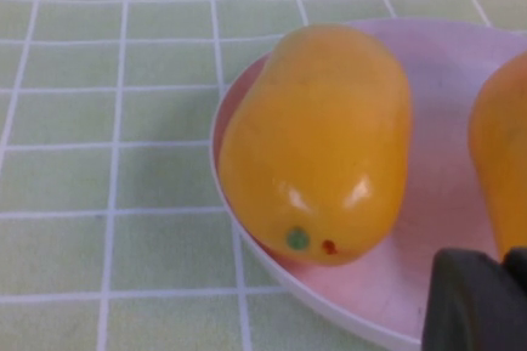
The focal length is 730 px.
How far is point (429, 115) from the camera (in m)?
0.328
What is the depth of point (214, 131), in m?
0.293
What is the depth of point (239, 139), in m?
0.249
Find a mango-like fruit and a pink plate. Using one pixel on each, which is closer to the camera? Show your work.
Mango-like fruit: at (312, 169), depth: about 22.5 cm
Pink plate: at (374, 296), depth: about 25.5 cm
Compare the depths: 22.5 < 25.5
Answer: mango-like fruit
